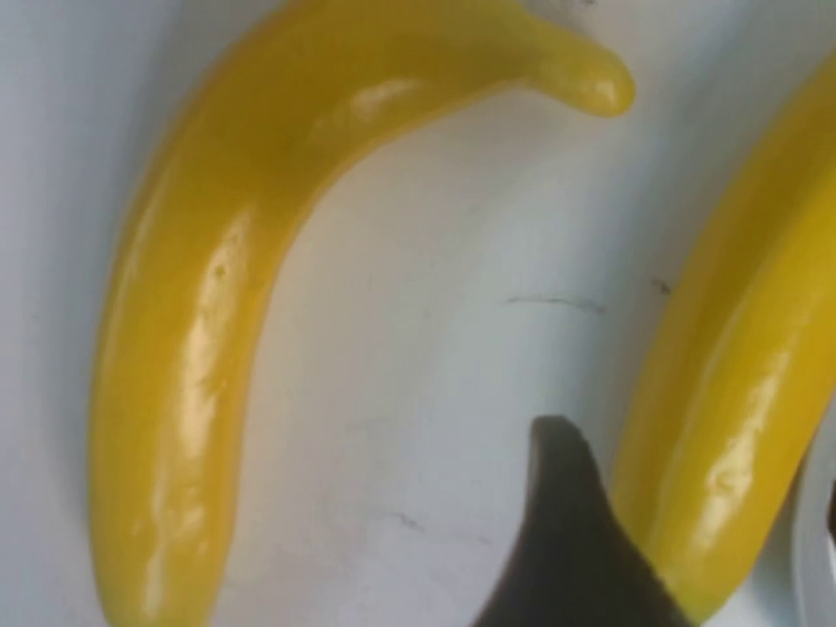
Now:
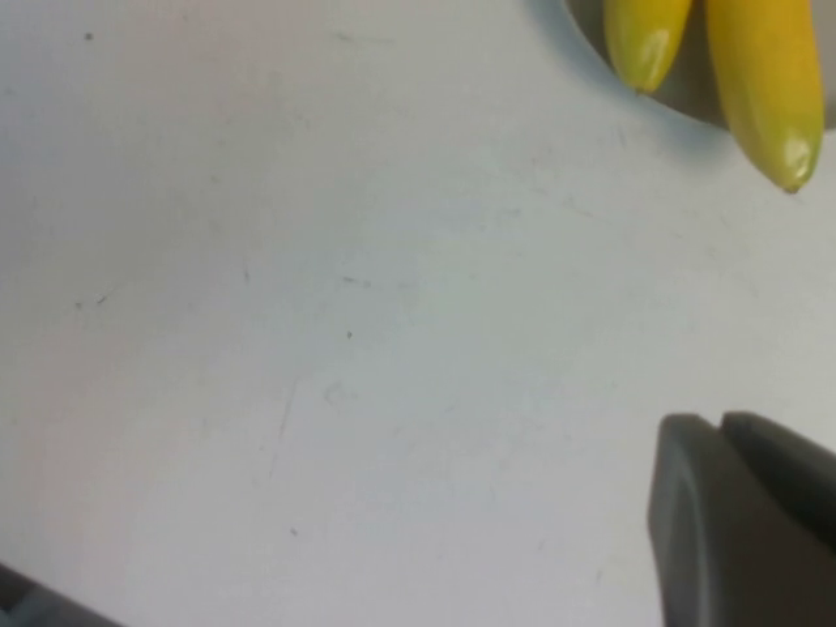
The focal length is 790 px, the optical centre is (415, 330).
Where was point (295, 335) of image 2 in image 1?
out of view
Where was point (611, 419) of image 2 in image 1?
out of view
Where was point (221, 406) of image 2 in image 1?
out of view
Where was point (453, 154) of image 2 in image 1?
out of view
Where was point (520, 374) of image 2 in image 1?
out of view
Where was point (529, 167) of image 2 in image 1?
out of view
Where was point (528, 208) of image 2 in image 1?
out of view
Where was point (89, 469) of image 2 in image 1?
out of view
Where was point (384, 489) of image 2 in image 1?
out of view
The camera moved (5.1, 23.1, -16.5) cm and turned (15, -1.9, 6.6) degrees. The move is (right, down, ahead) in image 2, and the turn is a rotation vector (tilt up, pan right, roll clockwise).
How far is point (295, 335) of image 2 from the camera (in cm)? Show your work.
Match in image 1: out of view, so can't triangulate
Estimated depth ≈ 36.1 cm
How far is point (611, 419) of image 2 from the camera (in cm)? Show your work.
Match in image 1: out of view, so can't triangulate
Estimated depth ≈ 34.5 cm
